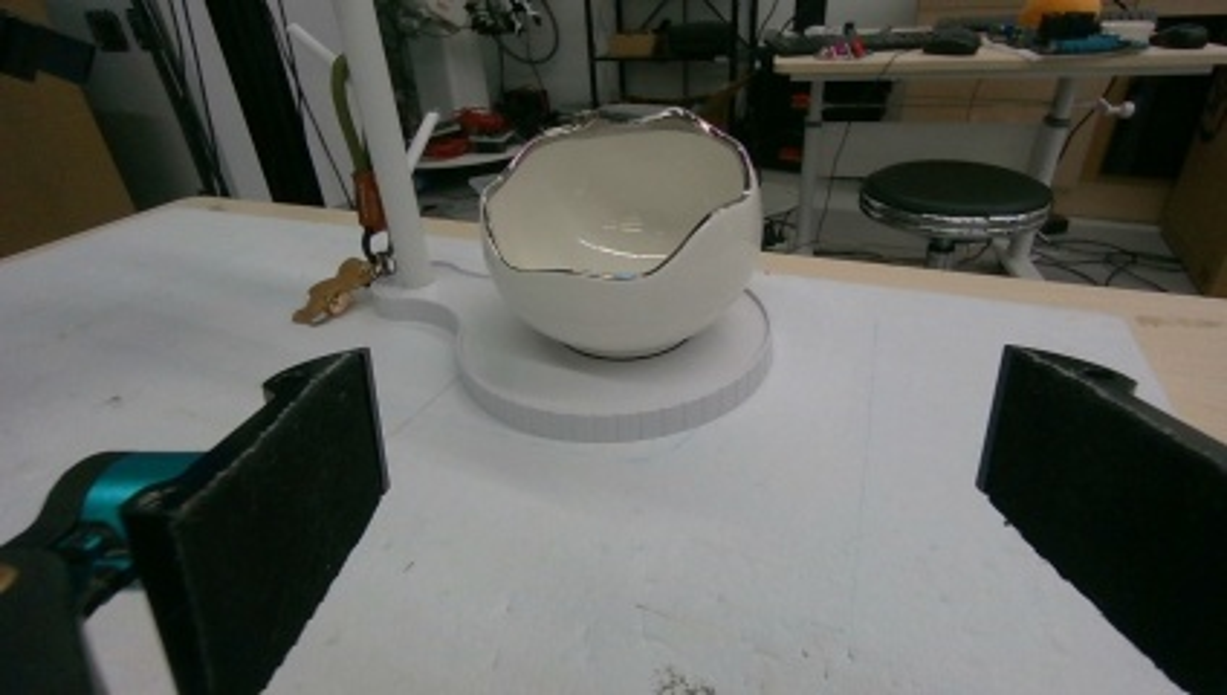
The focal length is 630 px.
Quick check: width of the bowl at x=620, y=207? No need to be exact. Something like 12 centimetres.
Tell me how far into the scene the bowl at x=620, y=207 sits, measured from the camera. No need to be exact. Around 33 centimetres.
